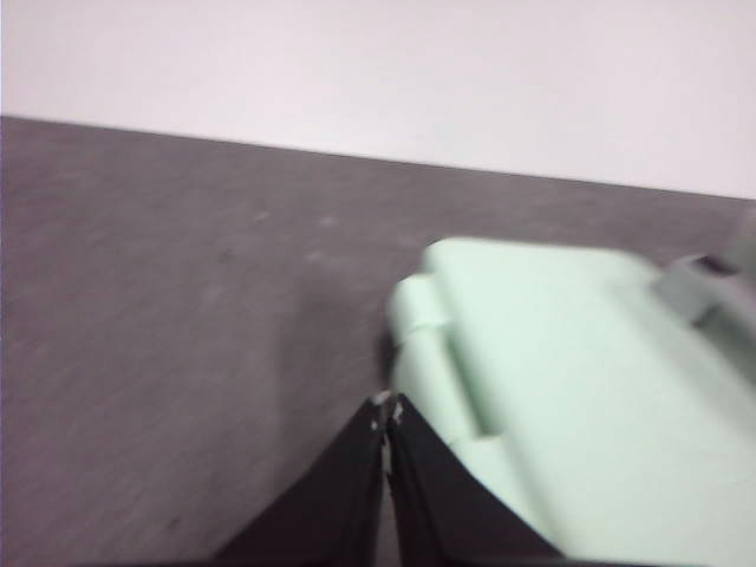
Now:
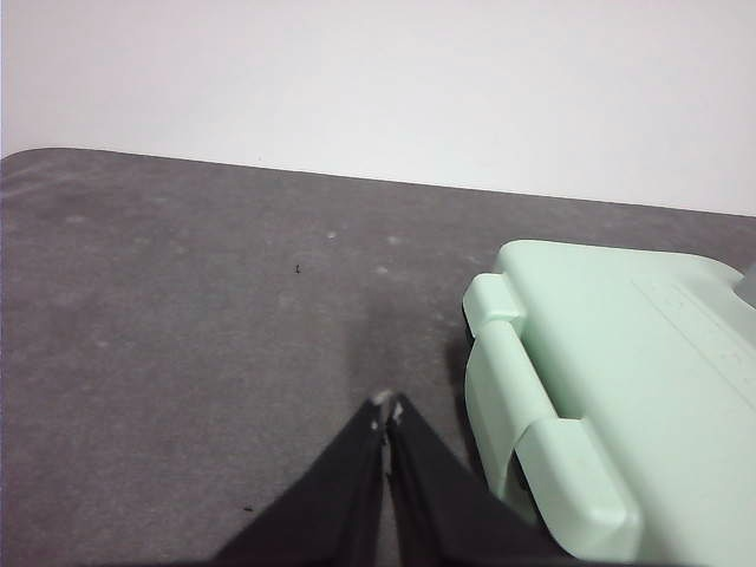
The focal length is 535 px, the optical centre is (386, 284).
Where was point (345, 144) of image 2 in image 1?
[276, 113]
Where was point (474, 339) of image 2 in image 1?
[401, 346]
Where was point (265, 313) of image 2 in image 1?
[191, 307]
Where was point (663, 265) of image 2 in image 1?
[582, 264]
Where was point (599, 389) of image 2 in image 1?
[515, 405]
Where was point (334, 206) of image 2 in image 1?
[265, 182]
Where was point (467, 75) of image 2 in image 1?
[402, 45]
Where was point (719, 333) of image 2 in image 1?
[628, 339]
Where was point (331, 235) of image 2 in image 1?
[260, 217]
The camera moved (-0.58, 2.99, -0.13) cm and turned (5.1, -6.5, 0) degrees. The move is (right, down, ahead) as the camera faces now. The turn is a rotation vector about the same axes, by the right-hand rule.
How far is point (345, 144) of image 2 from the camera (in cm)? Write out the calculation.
Same point in image 1: (276, 113)
Lens distortion: small
Corrected for the turn = (276, 113) rotated by (-5.1, 6.5, 0) degrees = (340, 167)
Disparity in y = 167 - 144 = 23 px
Pixels from centre = 167 - 284 = -117 px
Depth = (focal length * move down - pixels from centre * move ahead) / disparity = (535 * 2.99 - (-117) * (-0.13)) / 23 = (1599.65 - 15.21) / 23 = 1584.44 / 23 = 68.9 cm
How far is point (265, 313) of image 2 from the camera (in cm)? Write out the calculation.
Same point in image 1: (191, 307)
Lens distortion: small
Corrected for the turn = (191, 307) rotated by (-5.1, 6.5, 0) degrees = (256, 353)
Disparity in y = 353 - 313 = 40 px
Pixels from centre = 353 - 284 = 69 px
Depth = (focal length * move down - pixels from centre * move ahead) / disparity = (535 * 2.99 - 69 * (-0.13)) / 40 = (1599.65 - (-8.97)) / 40 = 1608.62 / 40 = 40.2 cm
